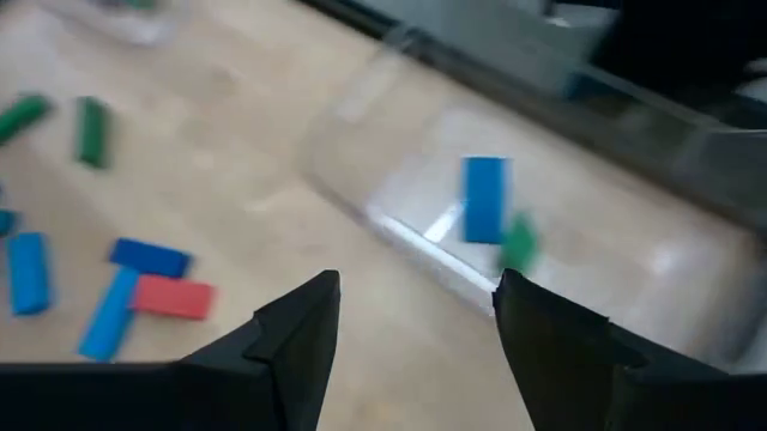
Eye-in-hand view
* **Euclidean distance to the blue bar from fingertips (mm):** 206
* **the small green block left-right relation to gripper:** right
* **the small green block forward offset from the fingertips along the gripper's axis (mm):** 177
